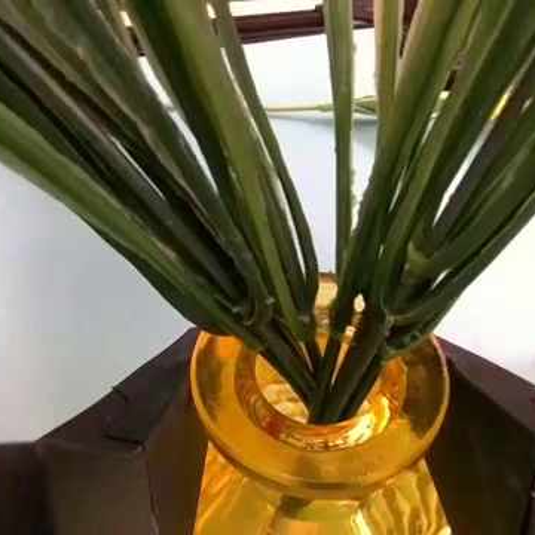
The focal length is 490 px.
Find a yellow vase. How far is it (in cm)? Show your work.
Position in the image: (318, 480)
Edge pixels: (208, 433), (434, 433)
Size in the image = 434 − 208 = 226 px
Actual size ≈ 3.9 cm
Distance = focal length × actual size ÷ size in the image = 490 × 3.9 ÷ 226 = 8.5 cm
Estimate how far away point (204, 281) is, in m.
0.072
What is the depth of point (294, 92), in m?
0.406
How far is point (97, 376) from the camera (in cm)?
20.7
